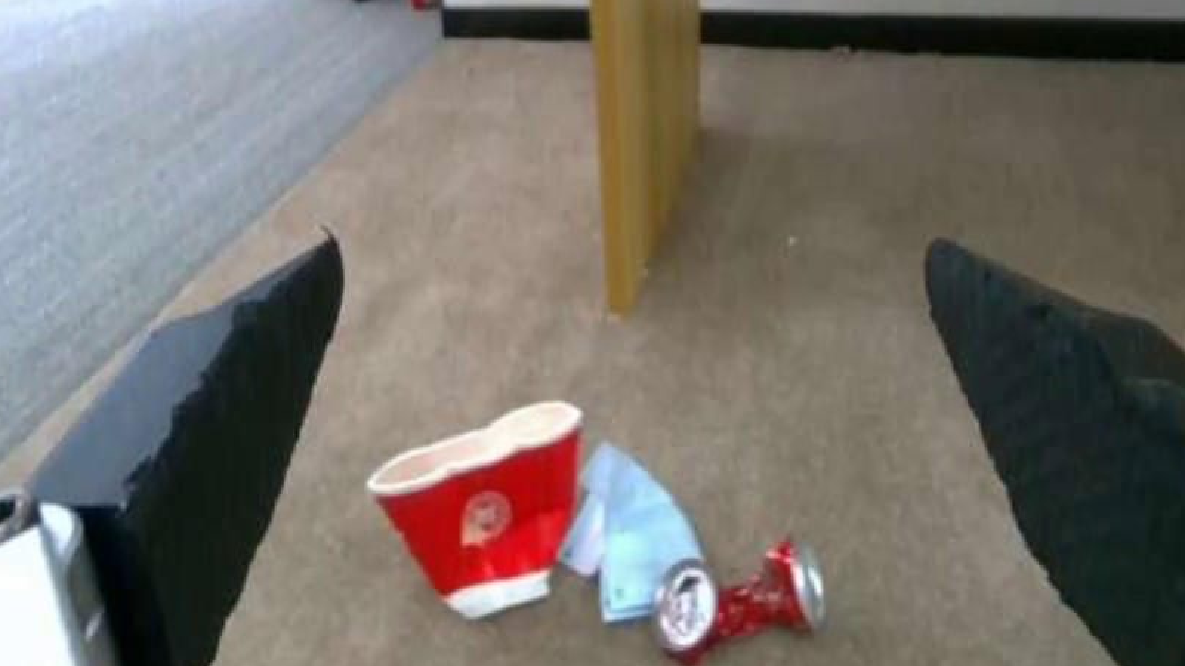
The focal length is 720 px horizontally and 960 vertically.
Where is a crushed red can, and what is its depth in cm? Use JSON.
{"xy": [697, 614], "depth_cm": 46.9}
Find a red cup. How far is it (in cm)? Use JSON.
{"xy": [481, 500], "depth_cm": 49.4}
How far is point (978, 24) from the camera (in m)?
1.06
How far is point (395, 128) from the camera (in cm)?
111.5
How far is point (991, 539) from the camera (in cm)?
51.4
